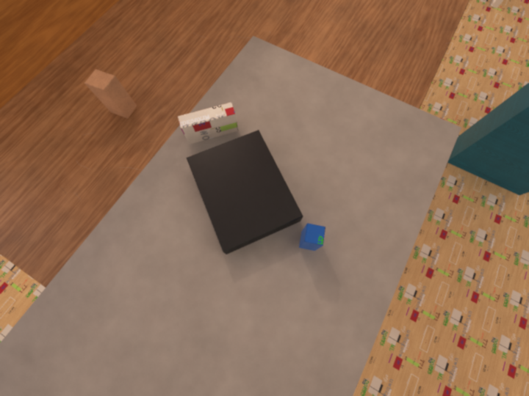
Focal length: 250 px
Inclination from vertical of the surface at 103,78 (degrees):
90°
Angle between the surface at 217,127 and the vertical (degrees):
0°
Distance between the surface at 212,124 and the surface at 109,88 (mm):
149 mm
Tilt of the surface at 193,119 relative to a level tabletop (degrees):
1°
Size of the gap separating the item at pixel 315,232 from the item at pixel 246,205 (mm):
13 mm
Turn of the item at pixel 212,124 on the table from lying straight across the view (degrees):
18°
